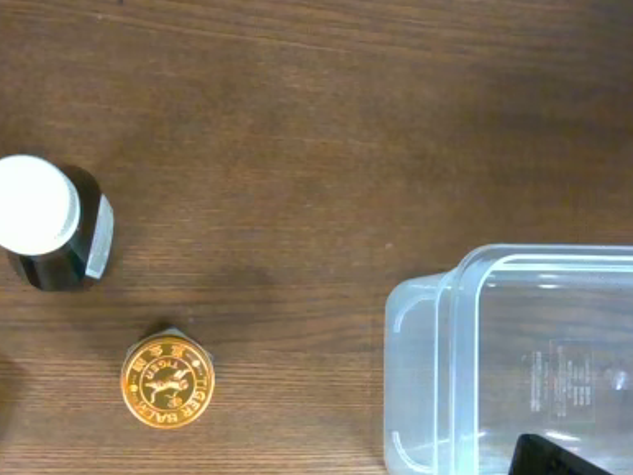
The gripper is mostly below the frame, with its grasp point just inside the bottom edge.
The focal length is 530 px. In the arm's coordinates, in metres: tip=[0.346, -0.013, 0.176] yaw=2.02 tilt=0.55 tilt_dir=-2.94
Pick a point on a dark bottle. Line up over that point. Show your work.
Dark bottle: pixel (41, 205)
Spot straight below the gripper: (206, 381)
Error right in the picture ≈ -0.056 m
Error up in the picture ≈ 0.061 m
Picture right, in the arm's axes = (cos(yaw), sin(yaw)) = (cos(2.02), sin(2.02)) = (-0.434, 0.901)
Picture up, in the arm's axes = (-sin(yaw), cos(yaw)) = (-0.901, -0.434)
Move = error right × picture right + error up × picture up = -0.056 × (-0.434, 0.901) + 0.061 × (-0.901, -0.434) = (-0.031, -0.077) m
Goal = tip + move = (0.346, -0.013) + (-0.031, -0.077) = (0.315, -0.090) m
Distance to move = √((-0.031)² + (-0.077)²) = 0.083 m
Lined up before moving (within 0.02 m)? 0.083 ≥ 0.02, so no
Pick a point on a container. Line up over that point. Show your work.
Container: pixel (591, 346)
Spot straight below the gripper: (206, 381)
Error right in the picture ≈ 0.232 m
Error up in the picture ≈ 0.012 m
Picture right, in the arm's axes = (cos(yaw), sin(yaw)) = (cos(2.02), sin(2.02)) = (-0.434, 0.901)
Picture up, in the arm's axes = (-sin(yaw), cos(yaw)) = (-0.901, -0.434)
Move = error right × picture right + error up × picture up = 0.232 × (-0.434, 0.901) + 0.012 × (-0.901, -0.434) = (-0.112, 0.204) m
Goal = tip + move = (0.346, -0.013) + (-0.112, 0.204) = (0.234, 0.191) m
Distance to move = √((-0.112)² + 0.204²) = 0.233 m
Lined up before moving (within 0.02 m)? 0.233 ≥ 0.02, so no
